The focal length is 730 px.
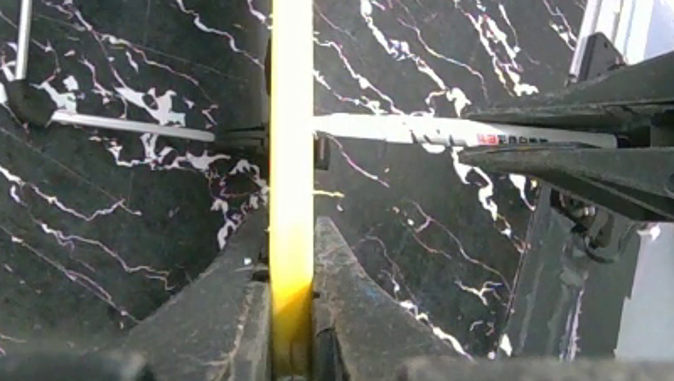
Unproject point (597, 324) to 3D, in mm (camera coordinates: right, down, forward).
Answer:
(198, 101, 573)

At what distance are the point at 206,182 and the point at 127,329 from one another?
84 mm

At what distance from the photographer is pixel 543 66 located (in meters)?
0.605

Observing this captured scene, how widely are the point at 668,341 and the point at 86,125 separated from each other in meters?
0.525

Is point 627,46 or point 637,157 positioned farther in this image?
point 627,46

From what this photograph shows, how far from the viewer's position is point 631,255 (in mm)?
628

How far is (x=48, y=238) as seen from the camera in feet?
1.043

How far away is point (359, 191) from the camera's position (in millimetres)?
444

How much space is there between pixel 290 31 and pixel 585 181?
0.194 metres

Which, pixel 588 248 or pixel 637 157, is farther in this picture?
pixel 588 248

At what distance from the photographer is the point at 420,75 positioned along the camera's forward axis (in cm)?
50.3

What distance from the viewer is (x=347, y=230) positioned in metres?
0.432

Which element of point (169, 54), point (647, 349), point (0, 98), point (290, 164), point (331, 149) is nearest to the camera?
point (290, 164)

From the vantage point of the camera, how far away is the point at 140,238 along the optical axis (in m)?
0.346

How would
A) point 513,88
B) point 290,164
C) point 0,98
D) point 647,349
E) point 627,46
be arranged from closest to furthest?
point 290,164 → point 0,98 → point 513,88 → point 647,349 → point 627,46

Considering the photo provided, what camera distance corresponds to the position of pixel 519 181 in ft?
1.804

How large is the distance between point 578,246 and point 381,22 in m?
0.239

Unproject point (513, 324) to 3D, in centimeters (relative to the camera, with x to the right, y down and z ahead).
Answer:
(12.0, 9.1, 51.1)

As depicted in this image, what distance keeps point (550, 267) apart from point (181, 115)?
0.310 metres

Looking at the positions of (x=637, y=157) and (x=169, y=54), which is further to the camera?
(x=169, y=54)

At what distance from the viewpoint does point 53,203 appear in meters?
0.322

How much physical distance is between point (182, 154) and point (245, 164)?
38 millimetres

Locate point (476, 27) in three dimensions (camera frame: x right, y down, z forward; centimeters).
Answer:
(10.6, -12.5, 55.8)
